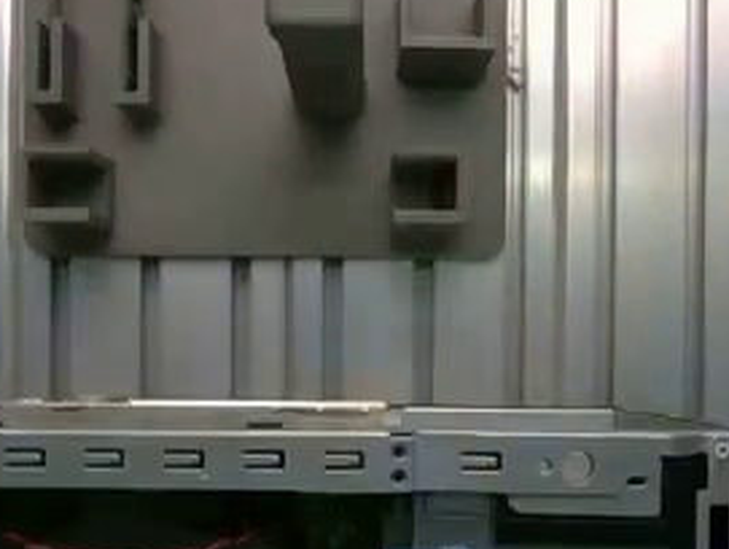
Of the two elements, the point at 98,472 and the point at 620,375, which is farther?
the point at 620,375

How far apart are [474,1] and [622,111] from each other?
0.262ft

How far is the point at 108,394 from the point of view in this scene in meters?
0.461

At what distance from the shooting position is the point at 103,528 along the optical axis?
0.439 metres

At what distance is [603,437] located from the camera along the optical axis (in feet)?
0.945

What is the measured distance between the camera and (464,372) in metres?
0.460

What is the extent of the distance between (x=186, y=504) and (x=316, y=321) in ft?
0.312

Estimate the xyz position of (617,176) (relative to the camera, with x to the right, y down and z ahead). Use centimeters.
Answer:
(11.0, -4.2, 46.7)

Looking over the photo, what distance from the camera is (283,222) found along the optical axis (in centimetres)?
46.2

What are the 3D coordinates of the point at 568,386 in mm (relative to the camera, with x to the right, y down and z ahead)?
(89, 49, 459)

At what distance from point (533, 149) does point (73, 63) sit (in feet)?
0.654

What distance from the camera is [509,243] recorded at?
467 millimetres

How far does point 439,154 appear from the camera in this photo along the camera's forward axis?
0.423m

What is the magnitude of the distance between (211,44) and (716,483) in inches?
11.28

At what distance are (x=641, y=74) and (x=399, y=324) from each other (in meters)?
0.152

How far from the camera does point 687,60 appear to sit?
47.1cm

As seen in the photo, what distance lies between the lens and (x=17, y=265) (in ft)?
1.533

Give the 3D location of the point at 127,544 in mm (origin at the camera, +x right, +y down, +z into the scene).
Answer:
(-99, 113, 438)

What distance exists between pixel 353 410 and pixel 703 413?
156 millimetres
